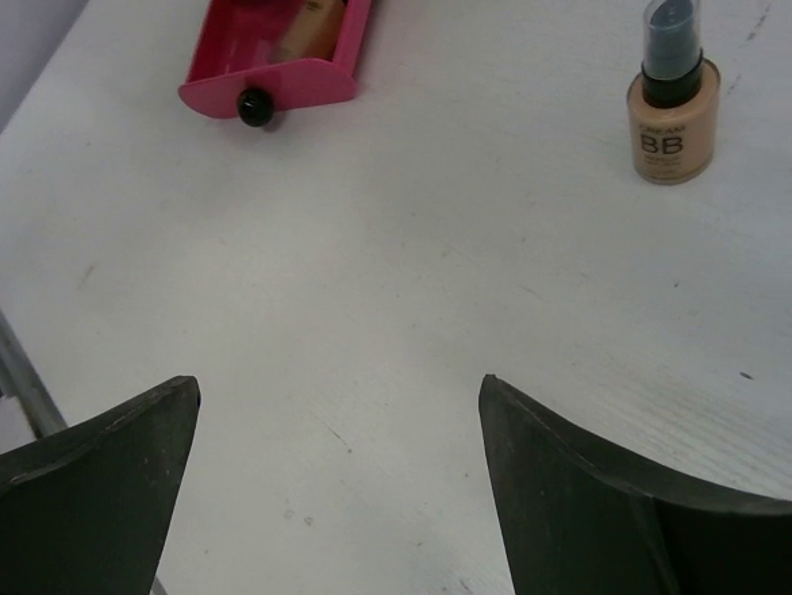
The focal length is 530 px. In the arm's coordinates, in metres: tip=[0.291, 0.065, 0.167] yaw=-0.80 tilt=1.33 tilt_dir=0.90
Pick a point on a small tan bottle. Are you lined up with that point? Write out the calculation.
Small tan bottle: pixel (673, 98)
Where the gripper would land, going straight down: (488, 469)
Error right in the image ≈ 0.113 m
Error up in the image ≈ 0.138 m
Image right, in the arm's axes = (cos(yaw), sin(yaw)) = (cos(-0.80), sin(-0.80)) = (0.697, -0.717)
Image up, in the arm's axes = (-sin(yaw), cos(yaw)) = (0.717, 0.697)
Move = error right × image right + error up × image up = 0.113 × (0.697, -0.717) + 0.138 × (0.717, 0.697) = (0.178, 0.015) m
New position = tip + move = (0.291, 0.065) + (0.178, 0.015) = (0.469, 0.080) m
Length of the move = √(0.178² + 0.015²) = 0.179 m
Lined up (within 0.02 m)? 0.179 ≥ 0.02, so no
